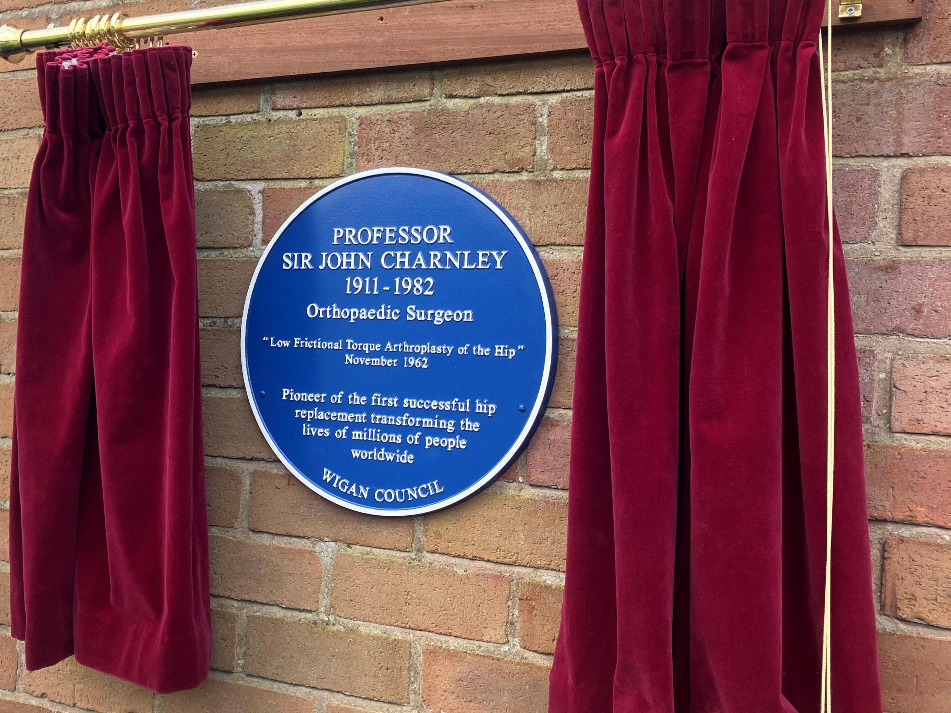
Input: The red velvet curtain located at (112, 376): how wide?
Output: About 7.5 in.
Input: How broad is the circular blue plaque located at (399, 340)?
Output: About 14.4 in.
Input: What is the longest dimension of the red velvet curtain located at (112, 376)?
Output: About 25.9 in.
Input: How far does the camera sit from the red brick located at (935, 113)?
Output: About 36.8 in.
